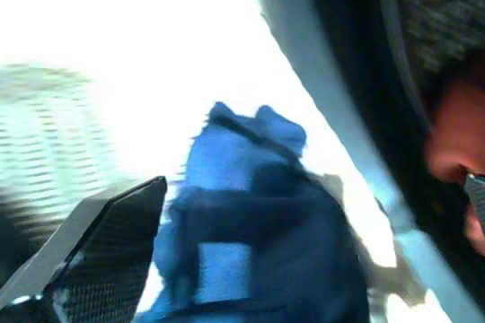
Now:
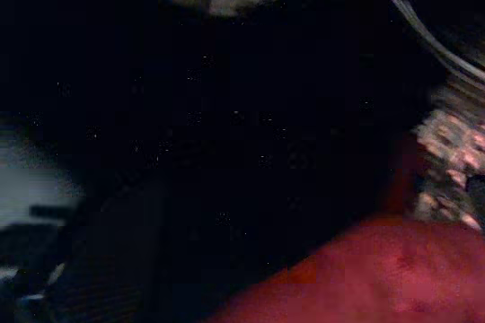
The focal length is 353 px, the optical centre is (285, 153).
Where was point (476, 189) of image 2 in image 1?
on the gripper
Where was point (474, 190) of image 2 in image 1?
on the gripper
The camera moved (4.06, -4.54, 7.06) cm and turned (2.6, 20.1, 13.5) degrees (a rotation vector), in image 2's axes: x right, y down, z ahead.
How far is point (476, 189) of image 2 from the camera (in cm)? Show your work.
Same point in image 1: it moves with the camera, so can't triangulate
Depth: about 10.1 cm
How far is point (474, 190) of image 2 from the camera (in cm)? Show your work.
Same point in image 1: it moves with the camera, so can't triangulate
Depth: about 10.2 cm
